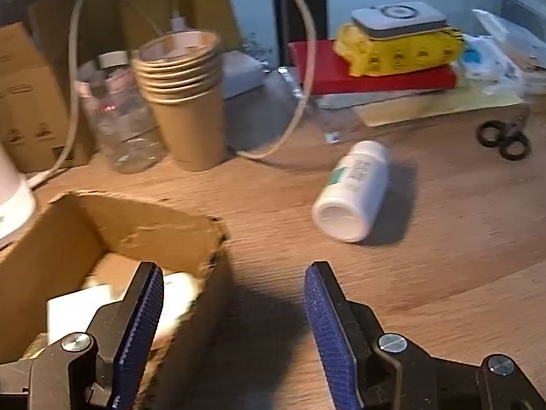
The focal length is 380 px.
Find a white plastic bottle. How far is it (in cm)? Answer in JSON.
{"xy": [346, 208], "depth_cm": 24.0}
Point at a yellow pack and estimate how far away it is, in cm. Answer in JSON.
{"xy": [366, 56], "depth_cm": 34.8}
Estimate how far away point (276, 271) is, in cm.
25.5
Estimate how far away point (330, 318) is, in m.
0.087
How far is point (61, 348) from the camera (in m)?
0.071
